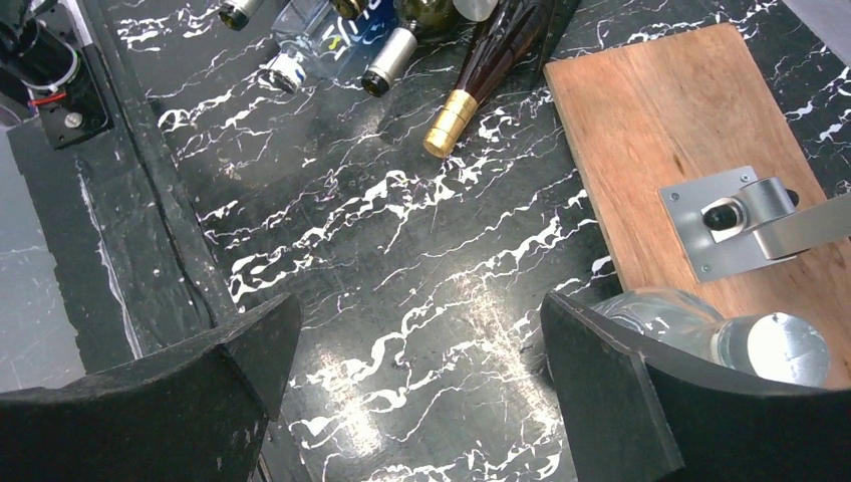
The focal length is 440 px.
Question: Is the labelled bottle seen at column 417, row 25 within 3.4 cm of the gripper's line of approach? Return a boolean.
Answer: false

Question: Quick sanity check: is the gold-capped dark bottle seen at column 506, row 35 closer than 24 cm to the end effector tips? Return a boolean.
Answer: false

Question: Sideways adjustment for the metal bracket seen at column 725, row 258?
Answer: Approximately 28.9 cm to the right.

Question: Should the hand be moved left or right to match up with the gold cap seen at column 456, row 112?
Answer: Right.

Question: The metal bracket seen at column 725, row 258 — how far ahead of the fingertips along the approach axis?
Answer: Something like 16.9 cm.

